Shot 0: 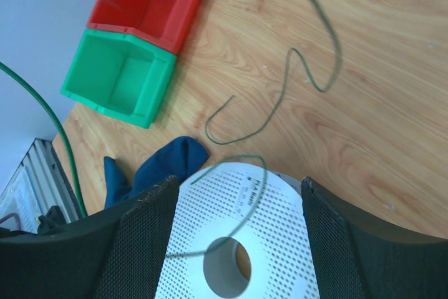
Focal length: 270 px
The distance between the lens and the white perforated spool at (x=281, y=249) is 23 cm.
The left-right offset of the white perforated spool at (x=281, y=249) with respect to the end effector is 3 cm to the right.
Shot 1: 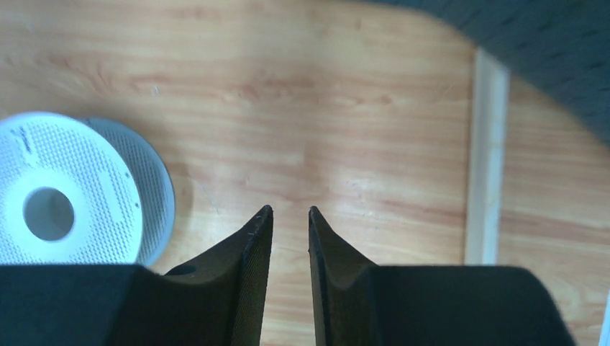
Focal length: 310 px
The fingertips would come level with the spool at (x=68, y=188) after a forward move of 10 cm.
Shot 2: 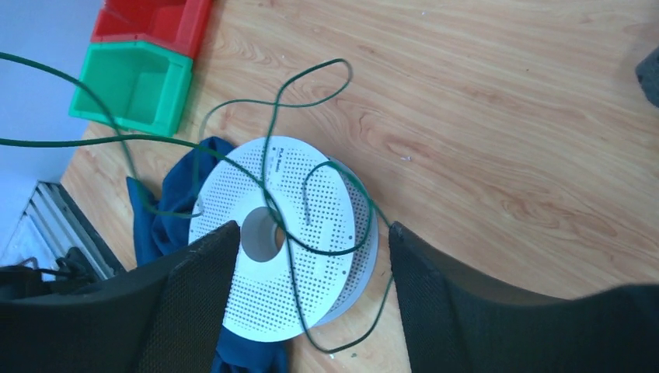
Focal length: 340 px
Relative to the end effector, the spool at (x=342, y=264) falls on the right.
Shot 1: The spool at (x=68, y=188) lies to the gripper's left.
